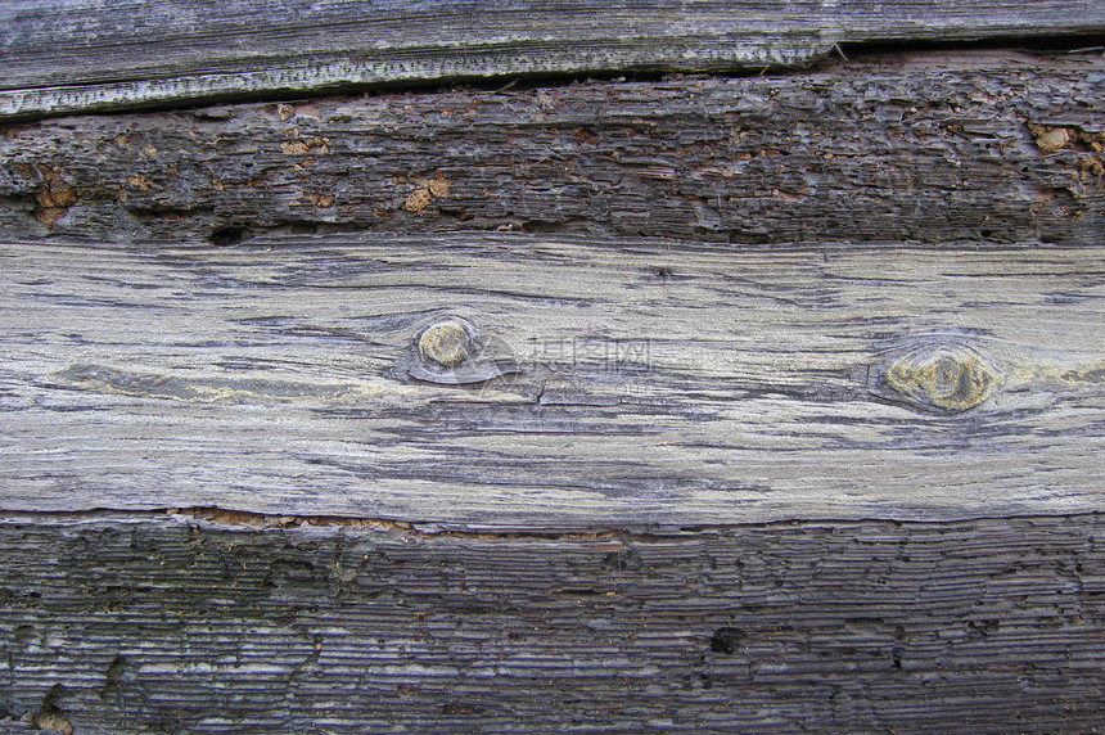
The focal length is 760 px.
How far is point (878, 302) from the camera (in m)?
0.421
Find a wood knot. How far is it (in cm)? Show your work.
Pixel: (941, 378)
Endpoints: (882, 374), (997, 379)
Span in pixels = sqrt((997 - 882)^2 + (379 - 374)^2) = 115 px
Actual span: about 6.3 cm
Distance from the camera = focal length * actual span / span in pixels = 760 * 6.3 / 115 = 41.6 cm
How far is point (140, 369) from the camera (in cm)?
42.7
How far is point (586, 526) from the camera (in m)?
0.426
